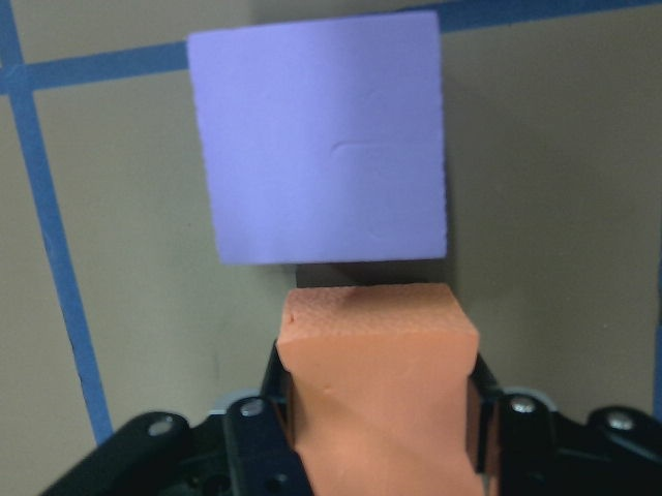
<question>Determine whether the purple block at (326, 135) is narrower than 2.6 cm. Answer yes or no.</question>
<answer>No.</answer>
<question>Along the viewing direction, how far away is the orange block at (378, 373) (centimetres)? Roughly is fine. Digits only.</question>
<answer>13</answer>
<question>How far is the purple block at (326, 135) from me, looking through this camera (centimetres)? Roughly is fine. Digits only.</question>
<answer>12</answer>
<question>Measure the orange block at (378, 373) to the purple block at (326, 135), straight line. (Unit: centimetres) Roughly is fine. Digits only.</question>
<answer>6</answer>
